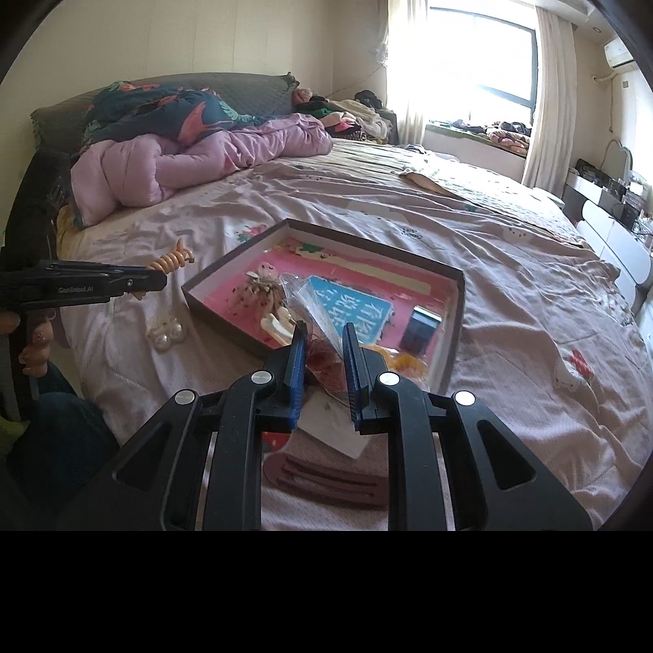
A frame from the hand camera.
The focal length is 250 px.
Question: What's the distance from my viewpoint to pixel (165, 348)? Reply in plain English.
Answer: It's 222 mm away.

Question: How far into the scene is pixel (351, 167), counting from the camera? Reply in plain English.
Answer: Close to 970 mm.

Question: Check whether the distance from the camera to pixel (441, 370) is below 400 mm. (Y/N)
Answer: Y

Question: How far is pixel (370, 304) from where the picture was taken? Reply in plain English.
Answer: Depth: 308 mm.

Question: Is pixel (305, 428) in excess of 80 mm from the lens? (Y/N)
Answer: Y

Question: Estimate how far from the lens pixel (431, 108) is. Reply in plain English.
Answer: Roughly 2255 mm from the viewpoint.

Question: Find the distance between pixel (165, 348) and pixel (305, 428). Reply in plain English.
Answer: The distance is about 169 mm.

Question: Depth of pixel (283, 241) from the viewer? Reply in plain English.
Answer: I'd estimate 430 mm.

